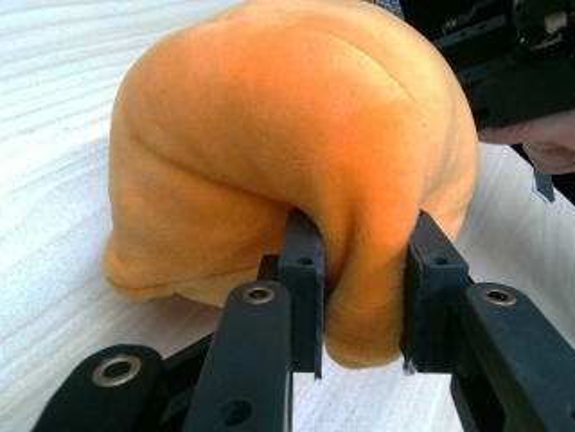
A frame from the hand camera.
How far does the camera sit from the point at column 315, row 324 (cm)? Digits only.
7.8
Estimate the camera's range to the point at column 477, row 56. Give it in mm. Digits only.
200
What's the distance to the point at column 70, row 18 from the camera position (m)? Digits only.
0.216
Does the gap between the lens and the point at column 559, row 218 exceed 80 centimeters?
no
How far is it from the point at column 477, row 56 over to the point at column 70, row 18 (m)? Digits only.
0.218
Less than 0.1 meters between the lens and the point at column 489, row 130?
no
